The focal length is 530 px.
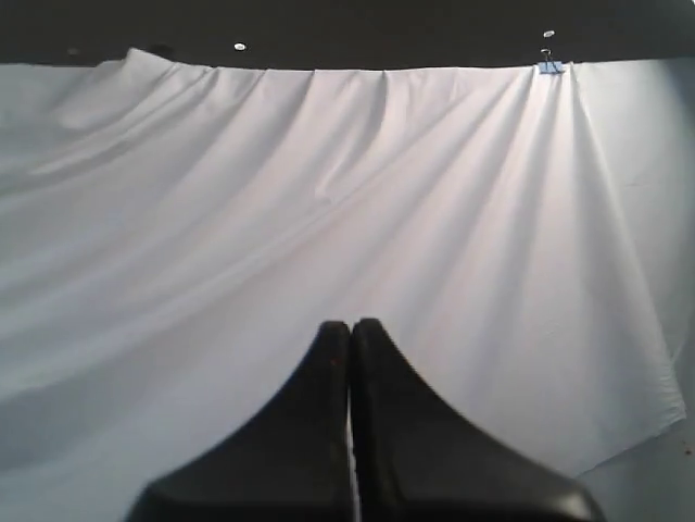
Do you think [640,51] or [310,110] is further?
[640,51]

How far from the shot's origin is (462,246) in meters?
0.97

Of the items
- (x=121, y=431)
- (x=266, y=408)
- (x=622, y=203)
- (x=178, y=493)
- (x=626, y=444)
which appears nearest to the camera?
(x=178, y=493)

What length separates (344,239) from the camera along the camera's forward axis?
94.8 cm

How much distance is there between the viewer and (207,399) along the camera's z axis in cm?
89.0

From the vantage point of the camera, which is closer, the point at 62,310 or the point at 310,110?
the point at 62,310

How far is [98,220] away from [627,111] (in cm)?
100.6

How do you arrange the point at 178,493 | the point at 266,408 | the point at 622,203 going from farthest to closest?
the point at 622,203 → the point at 266,408 → the point at 178,493

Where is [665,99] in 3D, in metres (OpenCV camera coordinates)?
(0.635, -0.273, 1.073)

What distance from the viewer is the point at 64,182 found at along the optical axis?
36.27 inches

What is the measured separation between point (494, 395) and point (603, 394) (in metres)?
0.20

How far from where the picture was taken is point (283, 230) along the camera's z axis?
944 mm

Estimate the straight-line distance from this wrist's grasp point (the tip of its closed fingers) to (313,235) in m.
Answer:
0.83

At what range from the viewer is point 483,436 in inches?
2.75

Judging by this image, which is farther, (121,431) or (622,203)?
(622,203)

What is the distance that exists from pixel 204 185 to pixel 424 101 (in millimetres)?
436

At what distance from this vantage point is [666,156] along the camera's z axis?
1053mm

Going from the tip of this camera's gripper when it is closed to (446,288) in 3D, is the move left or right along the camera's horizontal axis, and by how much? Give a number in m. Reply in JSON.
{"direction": "right", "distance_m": 0.180}

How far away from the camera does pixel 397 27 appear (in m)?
0.97

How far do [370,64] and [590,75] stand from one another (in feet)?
1.43

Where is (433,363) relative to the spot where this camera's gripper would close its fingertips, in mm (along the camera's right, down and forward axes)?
(153, 189, 816)

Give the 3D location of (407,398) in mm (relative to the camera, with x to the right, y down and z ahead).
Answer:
(10, 25, 82)

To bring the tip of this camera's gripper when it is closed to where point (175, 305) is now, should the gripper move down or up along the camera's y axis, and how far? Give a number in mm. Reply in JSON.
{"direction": "down", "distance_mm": 82}

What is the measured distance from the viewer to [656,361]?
0.97 m

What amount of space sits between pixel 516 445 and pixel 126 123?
879 mm

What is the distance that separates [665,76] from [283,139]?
0.77 metres

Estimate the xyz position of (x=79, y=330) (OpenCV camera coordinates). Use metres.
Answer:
(-0.437, 0.153, 0.887)
